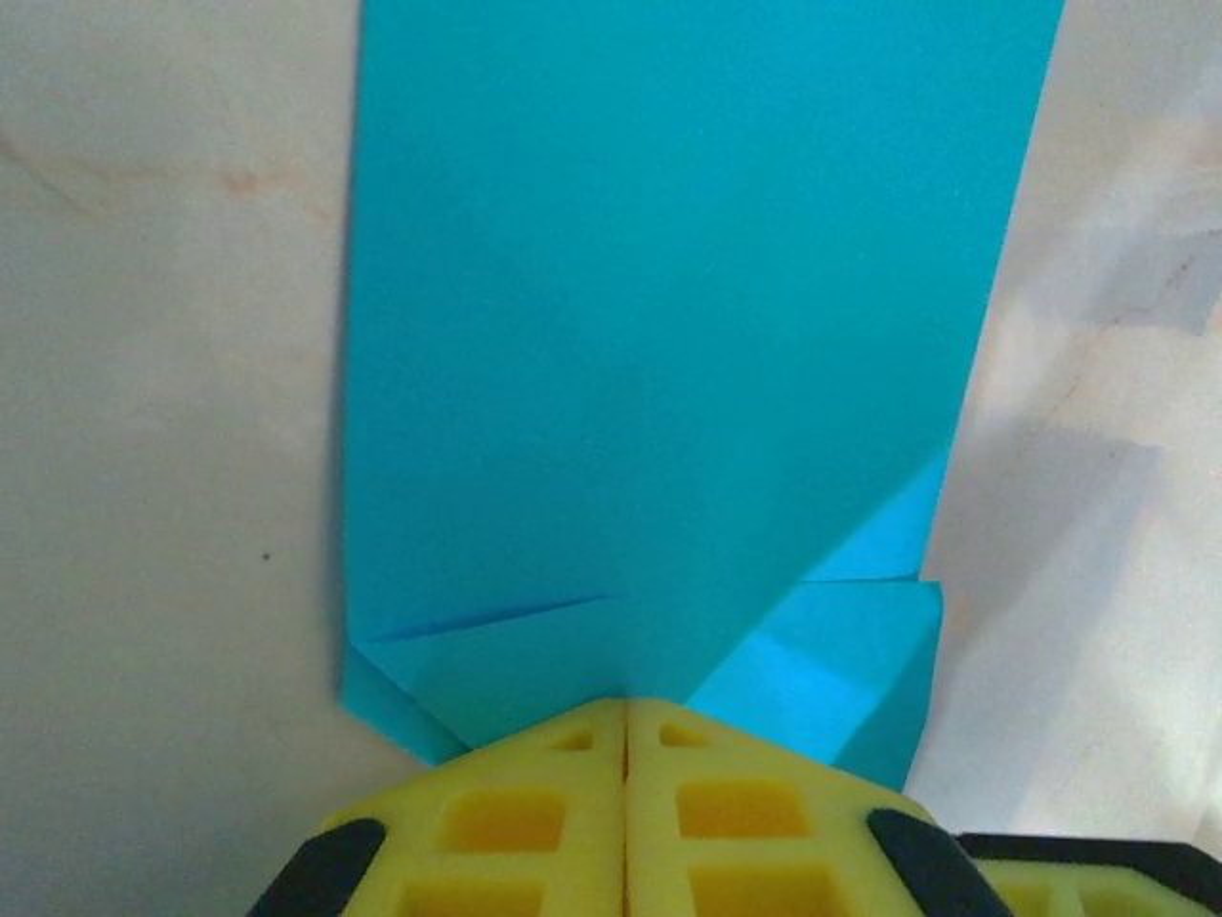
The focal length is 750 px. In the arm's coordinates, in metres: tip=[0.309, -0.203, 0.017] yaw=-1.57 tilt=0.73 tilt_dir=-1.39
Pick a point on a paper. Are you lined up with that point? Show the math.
Paper: pixel (676, 247)
Going straight down, the gripper lands at: (617, 732)
Error right in the picture ≈ 0.008 m
Error up in the picture ≈ 0.058 m
Picture right, in the arm's axes = (cos(yaw), sin(yaw)) = (cos(-1.57), sin(-1.57)) = (0.001, -1.000)
Picture up, in the arm's axes = (-sin(yaw), cos(yaw)) = (1.000, 0.001)
Move = error right * picture right + error up * picture up = 0.008 * (0.001, -1.000) + 0.058 * (1.000, 0.001) = (0.058, -0.008) m
New position = tip + move = (0.309, -0.203) + (0.058, -0.008) = (0.367, -0.211) m
Distance to move = sqrt(0.058^2 + (-0.008)^2) = 0.059 m
Lined up (within 0.02 m)? 0.059 >= 0.02, so no
